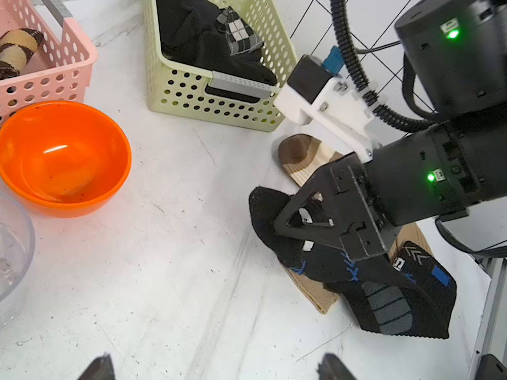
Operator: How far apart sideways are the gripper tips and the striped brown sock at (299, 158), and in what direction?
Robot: Right by 0.135 m
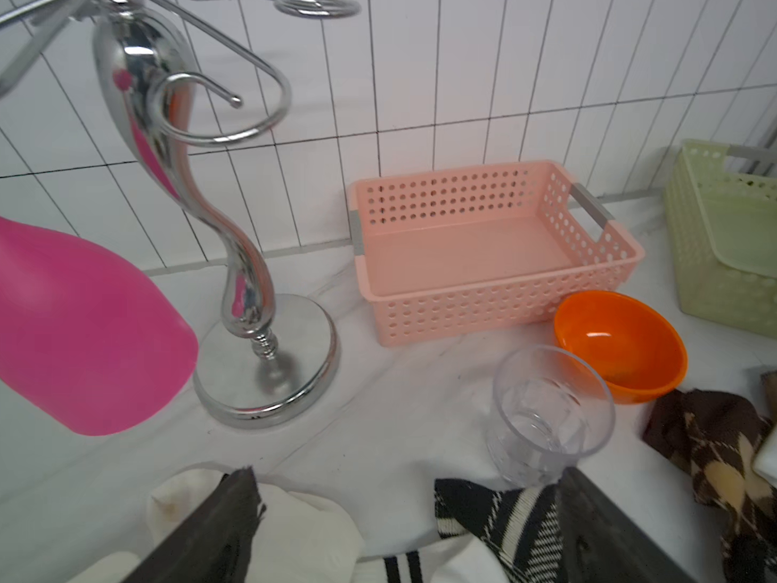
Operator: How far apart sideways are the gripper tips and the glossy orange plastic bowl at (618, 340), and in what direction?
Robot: Right by 0.228 m
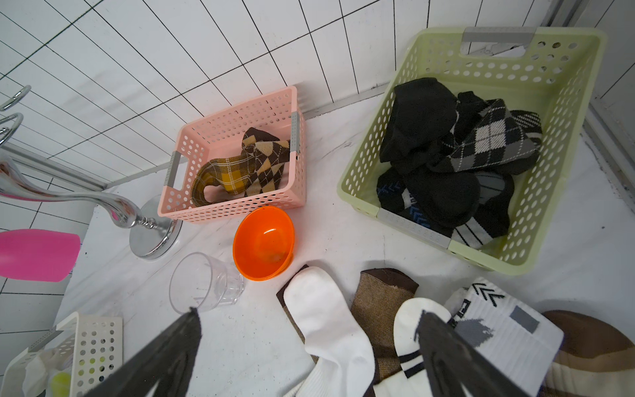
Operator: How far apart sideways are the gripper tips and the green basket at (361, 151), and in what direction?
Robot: Right by 0.074 m
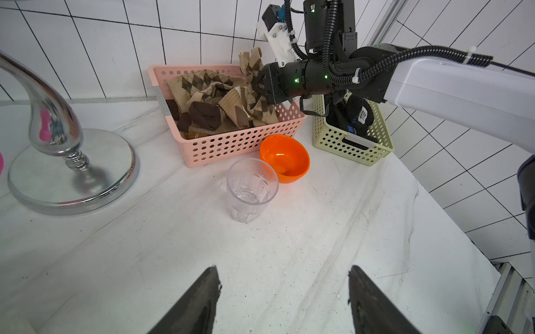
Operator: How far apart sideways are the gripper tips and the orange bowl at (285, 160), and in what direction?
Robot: Right by 0.021 m
